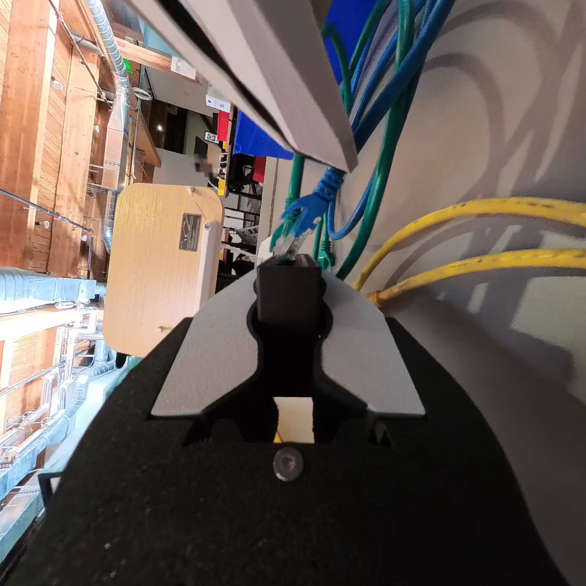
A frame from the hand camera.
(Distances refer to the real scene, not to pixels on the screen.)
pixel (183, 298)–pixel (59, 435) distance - 549 centimeters
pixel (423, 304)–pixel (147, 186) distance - 54 centimeters
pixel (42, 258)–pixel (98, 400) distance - 261 centimeters
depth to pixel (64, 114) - 423 centimeters
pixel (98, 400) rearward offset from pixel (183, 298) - 395 centimeters
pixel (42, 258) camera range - 408 centimeters
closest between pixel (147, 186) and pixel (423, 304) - pixel (423, 304)
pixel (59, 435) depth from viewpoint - 396 centimeters
